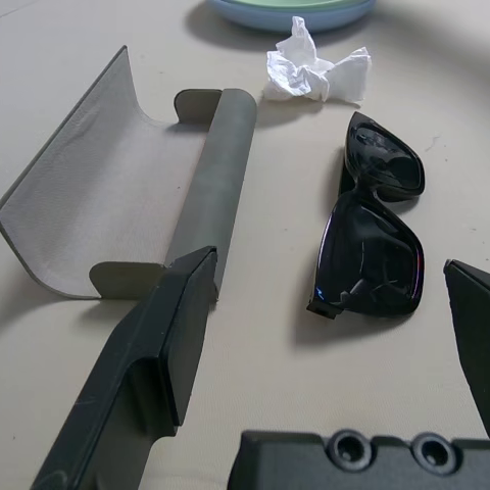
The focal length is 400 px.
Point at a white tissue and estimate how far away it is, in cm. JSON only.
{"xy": [299, 74], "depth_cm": 28.6}
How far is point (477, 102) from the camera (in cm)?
30.5
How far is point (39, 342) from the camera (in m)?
0.18
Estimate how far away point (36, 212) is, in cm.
18.0
